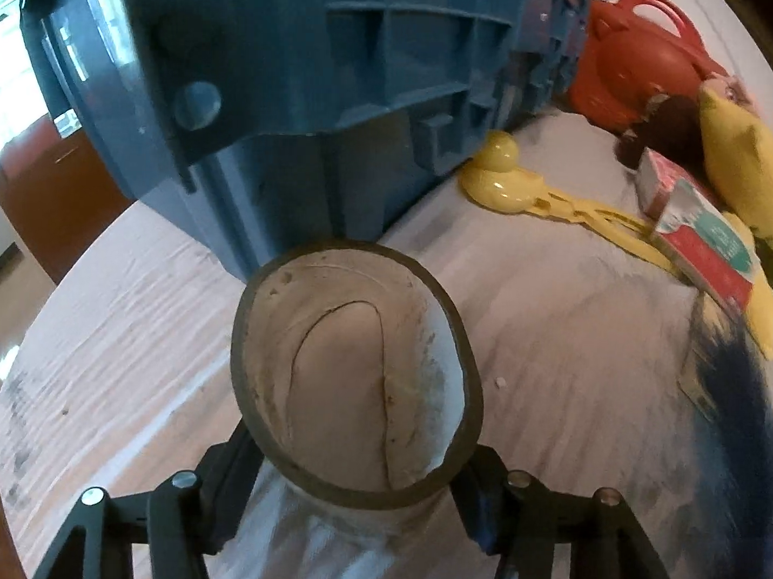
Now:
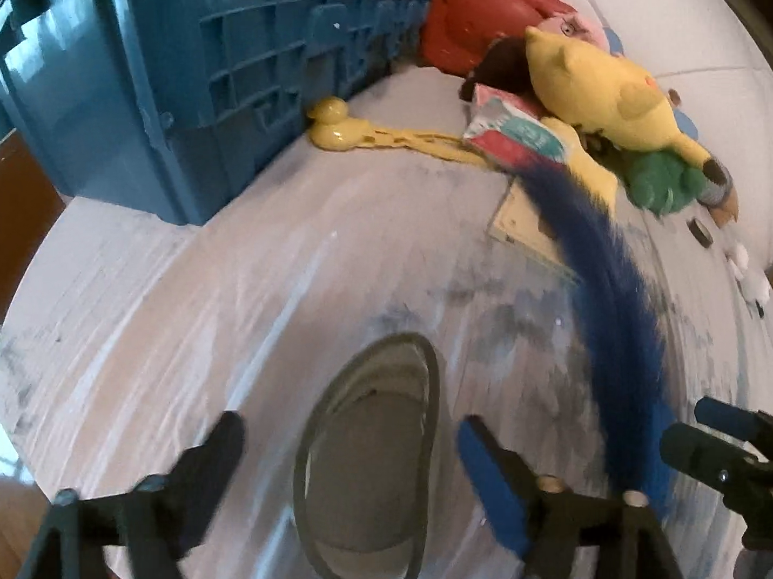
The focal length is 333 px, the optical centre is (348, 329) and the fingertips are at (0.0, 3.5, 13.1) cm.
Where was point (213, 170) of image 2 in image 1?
[317, 207]
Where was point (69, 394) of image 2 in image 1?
[64, 502]
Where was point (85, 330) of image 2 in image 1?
[94, 418]
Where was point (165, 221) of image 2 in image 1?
[232, 275]
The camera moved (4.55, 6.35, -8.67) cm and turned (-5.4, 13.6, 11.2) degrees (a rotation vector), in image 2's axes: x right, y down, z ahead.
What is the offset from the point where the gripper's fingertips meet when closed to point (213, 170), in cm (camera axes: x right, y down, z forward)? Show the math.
Same point in image 1: (317, 207)
Lens distortion: too large to triangulate
Depth ≈ 20.6 cm
Right of the camera ≈ -9.7 cm
Down from the camera ≈ -11.5 cm
From the fingertips = (right, down, depth) - fingertips = (-9.7, -11.5, 20.6) - (0.0, 3.5, 13.1) = (-9.7, -15.0, 7.5) cm
Would the fingertips close on that exact spot? no
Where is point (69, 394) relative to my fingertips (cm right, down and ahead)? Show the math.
Same point in image 1: (64, 502)
Lens distortion: too large to triangulate
Depth ≈ 16.6 cm
Right of the camera ≈ -19.3 cm
Down from the camera ≈ 4.5 cm
From the fingertips = (right, down, depth) - fingertips = (-19.3, 4.5, 16.6) - (0.0, 3.5, 13.1) = (-19.3, 1.0, 3.5) cm
Would the fingertips close on that exact spot? no
